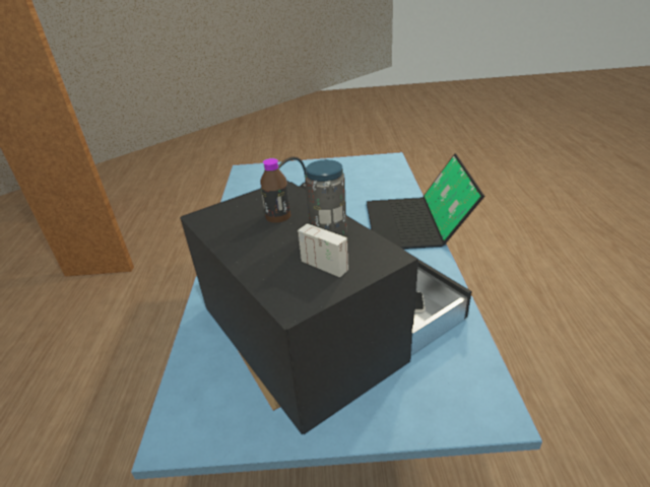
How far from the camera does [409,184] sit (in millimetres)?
1678

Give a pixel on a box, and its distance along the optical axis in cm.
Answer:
(323,250), 77.1 cm

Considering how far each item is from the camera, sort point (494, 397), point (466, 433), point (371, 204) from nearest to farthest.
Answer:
1. point (466, 433)
2. point (494, 397)
3. point (371, 204)

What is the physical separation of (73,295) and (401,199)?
1754 millimetres

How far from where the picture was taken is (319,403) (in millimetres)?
821

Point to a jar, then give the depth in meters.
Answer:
(326, 196), 0.805 meters

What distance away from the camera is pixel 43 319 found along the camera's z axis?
2107 mm

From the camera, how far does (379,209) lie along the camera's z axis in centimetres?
150.8

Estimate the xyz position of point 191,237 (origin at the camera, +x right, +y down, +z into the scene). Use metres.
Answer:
(-0.298, -0.012, 0.979)

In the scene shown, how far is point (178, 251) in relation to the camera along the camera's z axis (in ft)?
8.28

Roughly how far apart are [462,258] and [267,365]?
1674 millimetres

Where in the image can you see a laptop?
[429, 210]

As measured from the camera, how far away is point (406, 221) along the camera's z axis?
1431mm

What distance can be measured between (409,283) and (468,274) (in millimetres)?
1463

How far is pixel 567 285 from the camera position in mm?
2066

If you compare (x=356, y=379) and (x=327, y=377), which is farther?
(x=356, y=379)

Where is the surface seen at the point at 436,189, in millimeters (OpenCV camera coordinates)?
(378, -185, 1490)

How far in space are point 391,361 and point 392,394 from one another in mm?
64

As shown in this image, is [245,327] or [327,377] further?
[245,327]

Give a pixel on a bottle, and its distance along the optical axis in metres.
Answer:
(274, 193), 0.912 metres

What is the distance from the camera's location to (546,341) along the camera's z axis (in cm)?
179.2
